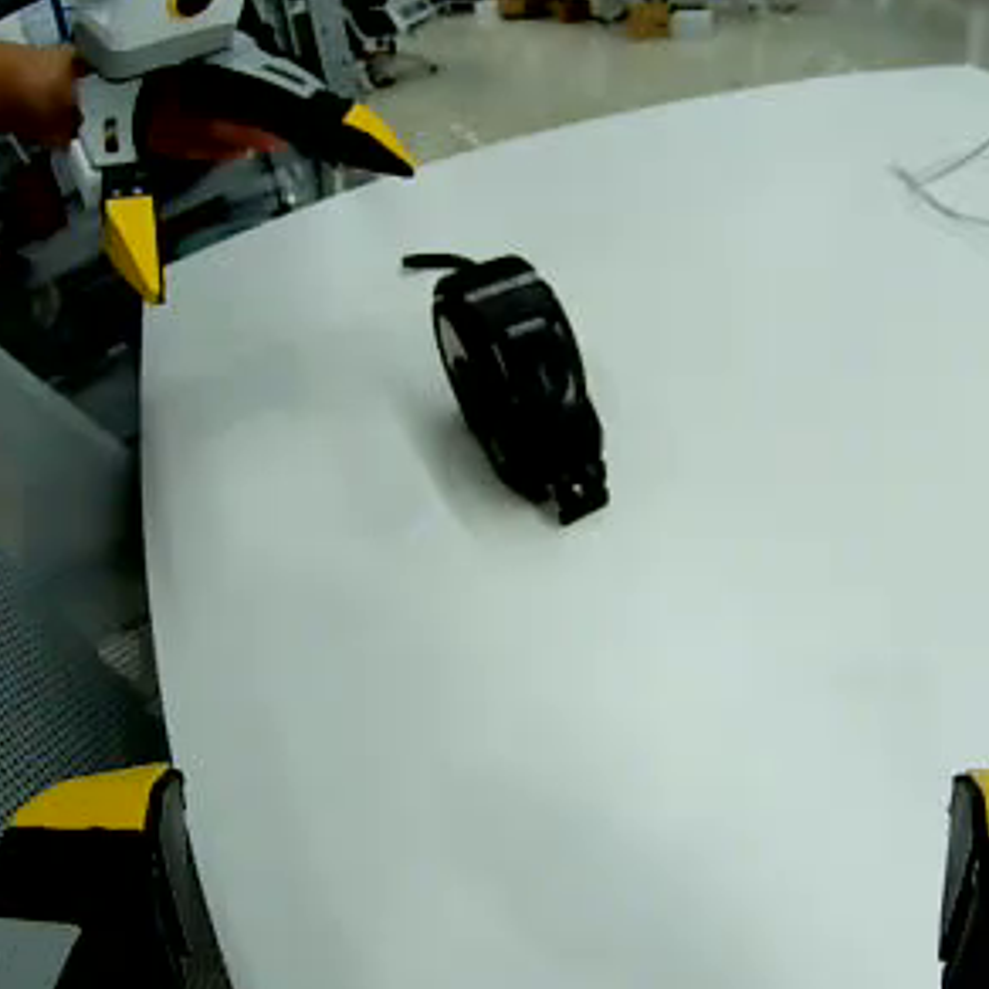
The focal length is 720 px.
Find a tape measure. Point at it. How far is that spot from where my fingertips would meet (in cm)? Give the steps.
Where the fingertips would meet: at (589, 749), depth ~ 12.5 cm
Tape measure: at (509, 357), depth ~ 27.1 cm
Ahead = object depth - fingertip depth = 27.1 - 12.5 = 14.6 cm
Right of the fingertips ~ -2.6 cm
Down from the fingertips ~ -8.6 cm
Straight-line distance = sqrt(ahead**2 + right**2 + down**2) = sqrt(14.6**2 + (-2.6)**2 + (-8.6)**2) = 17.1 cm
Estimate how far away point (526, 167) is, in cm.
59.8
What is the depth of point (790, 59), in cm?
306.7
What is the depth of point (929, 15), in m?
3.690
